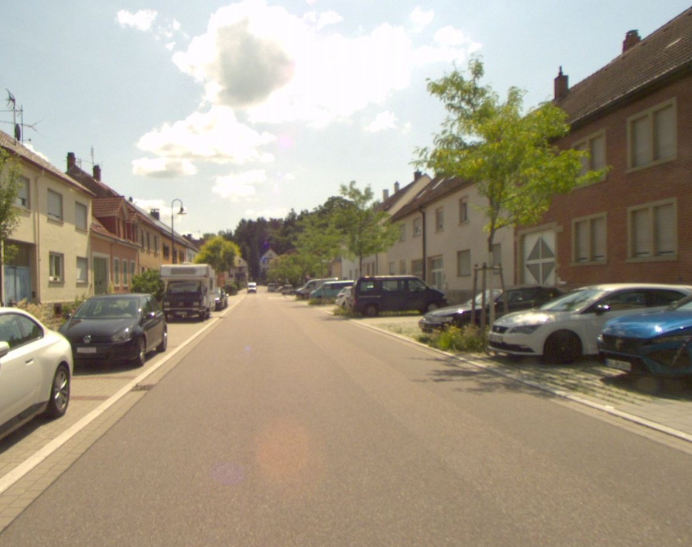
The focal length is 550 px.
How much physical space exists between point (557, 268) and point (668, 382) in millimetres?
16416

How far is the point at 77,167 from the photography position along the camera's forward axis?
38667 mm

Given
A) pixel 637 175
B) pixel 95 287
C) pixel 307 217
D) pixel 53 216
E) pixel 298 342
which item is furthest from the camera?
pixel 307 217

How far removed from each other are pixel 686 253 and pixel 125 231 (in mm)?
30323

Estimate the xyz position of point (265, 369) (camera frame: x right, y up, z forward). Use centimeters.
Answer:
(-172, -194, 1079)

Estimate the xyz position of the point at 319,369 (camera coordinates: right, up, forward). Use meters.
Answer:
(-0.62, -1.89, 10.72)

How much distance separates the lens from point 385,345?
49.7 feet

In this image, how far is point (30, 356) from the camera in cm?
565

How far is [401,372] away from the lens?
10.4 meters

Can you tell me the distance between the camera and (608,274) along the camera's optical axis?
20.6 m

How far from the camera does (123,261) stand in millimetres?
34399

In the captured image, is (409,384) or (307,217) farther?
(307,217)

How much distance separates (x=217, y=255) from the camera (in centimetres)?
4806

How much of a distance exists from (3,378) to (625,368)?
321 inches

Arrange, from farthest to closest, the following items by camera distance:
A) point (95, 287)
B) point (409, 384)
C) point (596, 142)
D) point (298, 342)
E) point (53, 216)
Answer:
point (95, 287) > point (53, 216) > point (596, 142) > point (298, 342) > point (409, 384)

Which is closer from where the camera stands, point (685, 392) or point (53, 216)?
point (685, 392)

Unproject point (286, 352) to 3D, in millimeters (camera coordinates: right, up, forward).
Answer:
(-1593, -1955, 13273)

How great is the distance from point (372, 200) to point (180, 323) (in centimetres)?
1262

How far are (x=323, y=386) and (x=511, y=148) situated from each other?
232 inches

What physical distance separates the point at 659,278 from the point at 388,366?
11121mm

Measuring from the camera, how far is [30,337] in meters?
5.91

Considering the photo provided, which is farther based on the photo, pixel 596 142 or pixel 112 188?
pixel 112 188

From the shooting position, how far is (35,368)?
554cm
